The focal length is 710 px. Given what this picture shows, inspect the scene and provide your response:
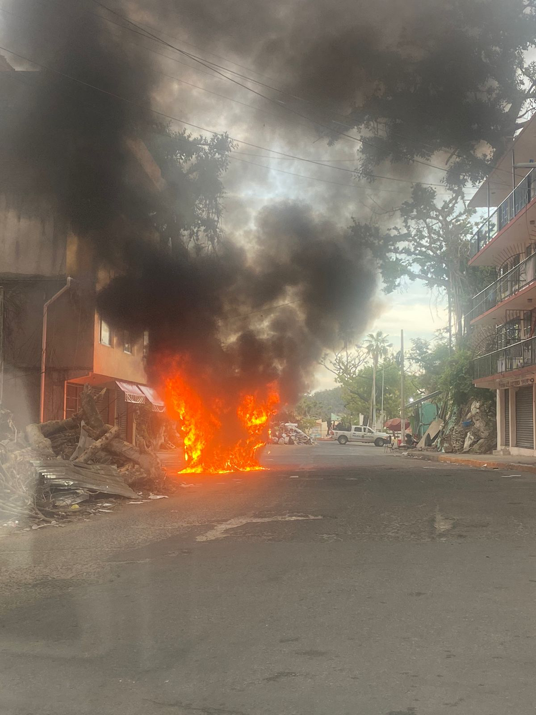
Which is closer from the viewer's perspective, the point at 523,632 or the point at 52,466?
the point at 523,632

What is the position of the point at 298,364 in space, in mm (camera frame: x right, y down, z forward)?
(934, 228, 21844)

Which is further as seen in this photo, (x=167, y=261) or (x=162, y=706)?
(x=167, y=261)

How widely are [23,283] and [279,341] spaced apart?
8.23 meters

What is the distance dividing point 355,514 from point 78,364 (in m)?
14.7

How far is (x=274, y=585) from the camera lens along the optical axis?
5.51 metres

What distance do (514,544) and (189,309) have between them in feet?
48.3

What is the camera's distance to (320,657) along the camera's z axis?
12.5 ft

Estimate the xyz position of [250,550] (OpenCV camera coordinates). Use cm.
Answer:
(-18, 194, 707)

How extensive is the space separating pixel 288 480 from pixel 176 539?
28.1ft

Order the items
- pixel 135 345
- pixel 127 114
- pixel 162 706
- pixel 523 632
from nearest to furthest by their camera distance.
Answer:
pixel 162 706 < pixel 523 632 < pixel 127 114 < pixel 135 345

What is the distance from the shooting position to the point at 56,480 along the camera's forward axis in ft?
37.8

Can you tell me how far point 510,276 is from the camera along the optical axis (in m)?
29.9

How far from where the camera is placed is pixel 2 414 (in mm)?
17938

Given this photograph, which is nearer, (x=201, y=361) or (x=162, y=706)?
(x=162, y=706)

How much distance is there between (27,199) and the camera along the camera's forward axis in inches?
846

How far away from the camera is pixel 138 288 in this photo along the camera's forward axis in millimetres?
21125

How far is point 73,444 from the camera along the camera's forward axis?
15516 millimetres

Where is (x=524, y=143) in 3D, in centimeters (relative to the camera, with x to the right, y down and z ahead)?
(944, -788, 2598)

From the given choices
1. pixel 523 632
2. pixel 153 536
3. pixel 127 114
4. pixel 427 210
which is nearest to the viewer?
pixel 523 632

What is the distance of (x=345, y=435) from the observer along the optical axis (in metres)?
59.5

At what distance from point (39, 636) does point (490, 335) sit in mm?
31597

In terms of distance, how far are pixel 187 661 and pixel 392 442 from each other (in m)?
40.4
